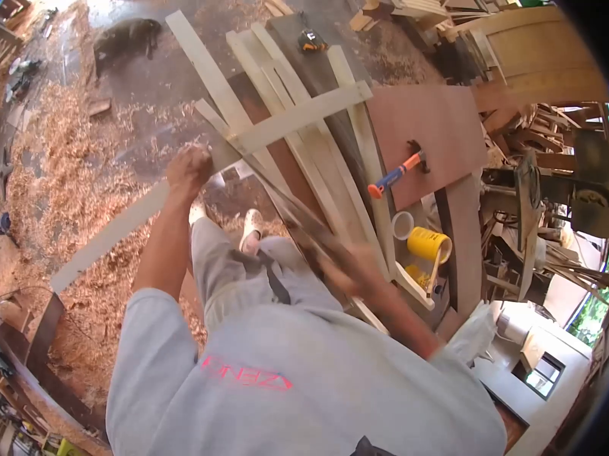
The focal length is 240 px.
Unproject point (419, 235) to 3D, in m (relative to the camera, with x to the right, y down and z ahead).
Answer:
(0.374, 0.022, 0.694)

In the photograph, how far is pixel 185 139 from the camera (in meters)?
1.19

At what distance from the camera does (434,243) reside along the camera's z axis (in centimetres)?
64.3

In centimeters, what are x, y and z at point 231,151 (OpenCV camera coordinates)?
(-15.6, -17.0, 47.9)

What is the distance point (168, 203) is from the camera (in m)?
0.37

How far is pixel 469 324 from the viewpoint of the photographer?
1.00 meters

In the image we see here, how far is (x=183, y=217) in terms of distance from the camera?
1.258ft

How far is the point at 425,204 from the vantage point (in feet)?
3.65

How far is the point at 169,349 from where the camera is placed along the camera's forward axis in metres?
0.20

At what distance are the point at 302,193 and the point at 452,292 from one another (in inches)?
36.33

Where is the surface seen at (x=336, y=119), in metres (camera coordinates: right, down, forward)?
(0.092, -0.295, 0.587)

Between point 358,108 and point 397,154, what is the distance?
21.1cm

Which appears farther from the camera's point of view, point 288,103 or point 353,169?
point 353,169

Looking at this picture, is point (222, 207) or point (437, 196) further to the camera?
point (222, 207)

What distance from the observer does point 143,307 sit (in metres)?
0.23

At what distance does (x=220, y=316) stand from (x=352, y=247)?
400 millimetres

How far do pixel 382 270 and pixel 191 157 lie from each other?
0.60m

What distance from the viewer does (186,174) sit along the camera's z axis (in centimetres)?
41.6

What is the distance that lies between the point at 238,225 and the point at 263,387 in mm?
1266

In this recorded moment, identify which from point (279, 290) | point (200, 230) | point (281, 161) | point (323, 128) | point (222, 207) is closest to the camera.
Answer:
point (279, 290)

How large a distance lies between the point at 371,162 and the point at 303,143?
0.629 feet

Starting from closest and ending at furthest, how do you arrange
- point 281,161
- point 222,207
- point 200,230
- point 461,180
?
point 281,161
point 200,230
point 461,180
point 222,207
